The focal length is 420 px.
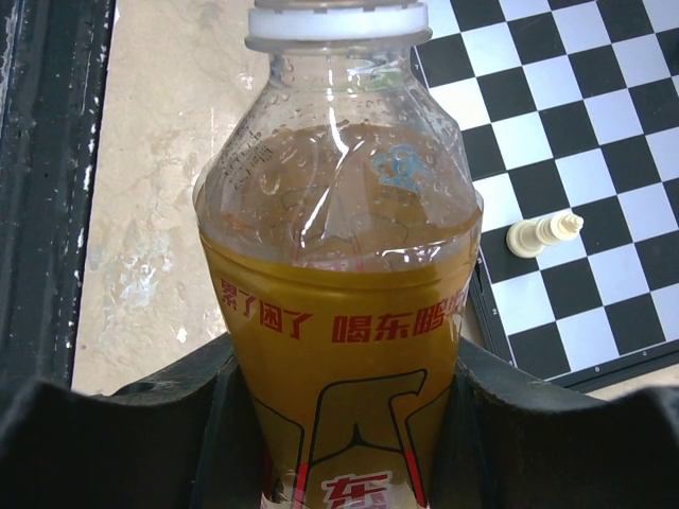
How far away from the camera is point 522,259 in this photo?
0.282m

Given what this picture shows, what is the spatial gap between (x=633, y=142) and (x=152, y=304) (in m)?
0.358

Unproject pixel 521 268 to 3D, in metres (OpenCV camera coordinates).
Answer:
(0.117, 0.005, 0.281)

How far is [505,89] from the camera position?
11.57 inches

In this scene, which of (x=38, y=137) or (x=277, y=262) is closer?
(x=277, y=262)

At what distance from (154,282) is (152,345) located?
0.043 meters

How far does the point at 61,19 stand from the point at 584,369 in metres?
0.444

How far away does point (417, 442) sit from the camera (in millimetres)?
90

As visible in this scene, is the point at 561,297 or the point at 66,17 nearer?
the point at 561,297

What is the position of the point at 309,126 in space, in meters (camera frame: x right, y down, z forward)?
(-0.006, -0.022, 0.067)

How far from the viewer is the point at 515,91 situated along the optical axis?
0.965ft

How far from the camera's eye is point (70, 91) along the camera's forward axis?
0.296 meters

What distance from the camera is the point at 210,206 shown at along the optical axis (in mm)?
72

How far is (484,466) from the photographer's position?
0.066 metres

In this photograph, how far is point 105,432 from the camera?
4.6 centimetres

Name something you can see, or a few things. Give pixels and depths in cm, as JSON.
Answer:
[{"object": "white cap", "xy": [336, 22], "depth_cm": 5.9}, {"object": "chessboard", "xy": [606, 126], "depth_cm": 29.4}, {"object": "amber bottle", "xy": [340, 276], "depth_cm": 6.3}]

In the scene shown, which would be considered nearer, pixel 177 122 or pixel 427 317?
pixel 427 317

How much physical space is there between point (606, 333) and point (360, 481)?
0.253 m
